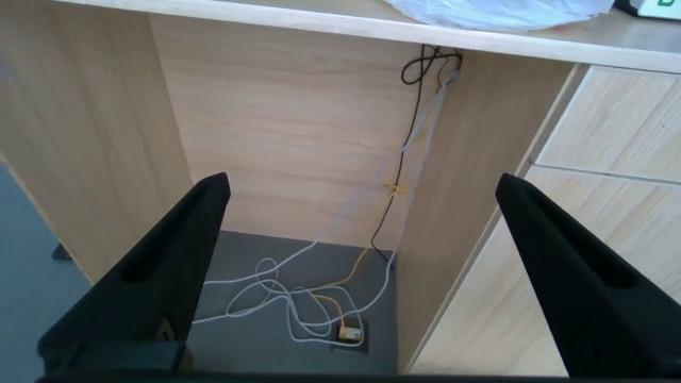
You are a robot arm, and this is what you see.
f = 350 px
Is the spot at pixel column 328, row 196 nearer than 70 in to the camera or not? Yes.
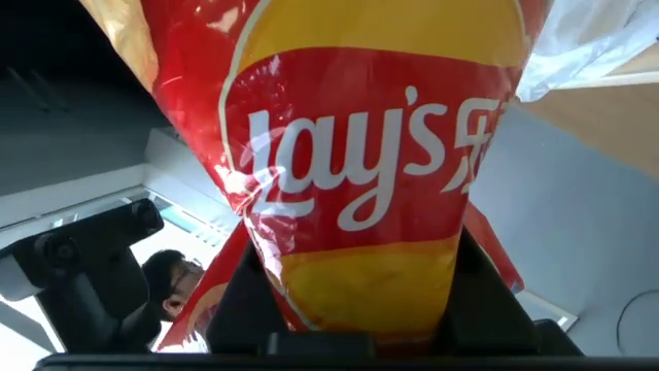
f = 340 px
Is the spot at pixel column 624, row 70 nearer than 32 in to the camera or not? Yes.
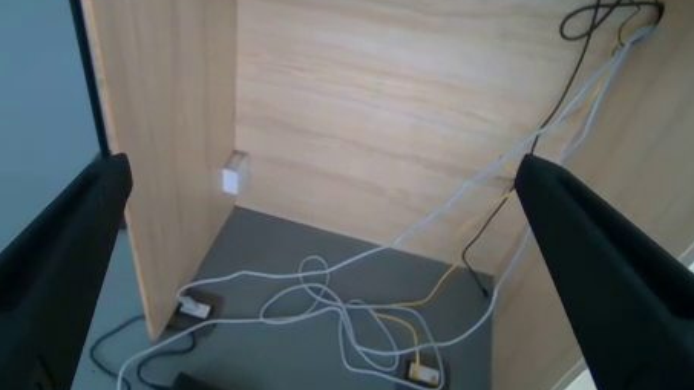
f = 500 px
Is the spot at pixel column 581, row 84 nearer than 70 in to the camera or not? Yes.
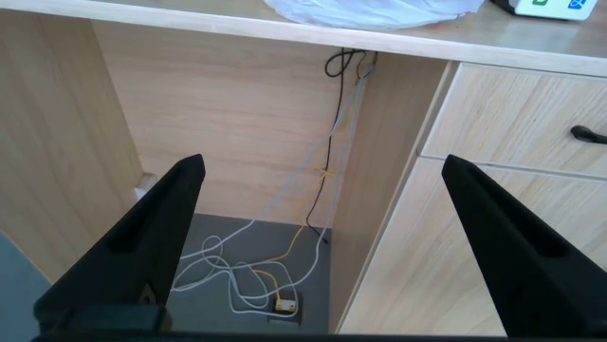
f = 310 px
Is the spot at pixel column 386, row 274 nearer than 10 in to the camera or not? No.
